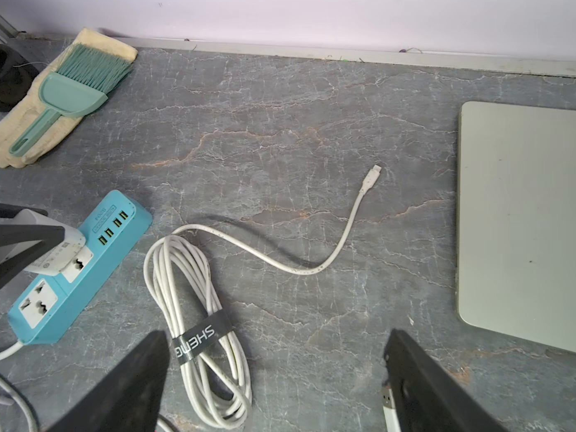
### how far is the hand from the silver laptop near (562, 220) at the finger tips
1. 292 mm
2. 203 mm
1

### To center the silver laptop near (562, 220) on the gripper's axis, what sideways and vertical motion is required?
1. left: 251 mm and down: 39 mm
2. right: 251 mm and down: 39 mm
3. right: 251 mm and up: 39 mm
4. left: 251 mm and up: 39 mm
2

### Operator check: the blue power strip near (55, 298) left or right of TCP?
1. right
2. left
2

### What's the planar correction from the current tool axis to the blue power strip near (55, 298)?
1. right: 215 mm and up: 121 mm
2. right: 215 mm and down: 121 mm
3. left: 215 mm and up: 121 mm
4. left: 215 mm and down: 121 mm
4

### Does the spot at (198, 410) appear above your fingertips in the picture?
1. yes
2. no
2

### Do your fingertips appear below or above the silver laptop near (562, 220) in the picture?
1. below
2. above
1

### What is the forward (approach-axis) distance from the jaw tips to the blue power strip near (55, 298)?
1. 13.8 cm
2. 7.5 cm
1

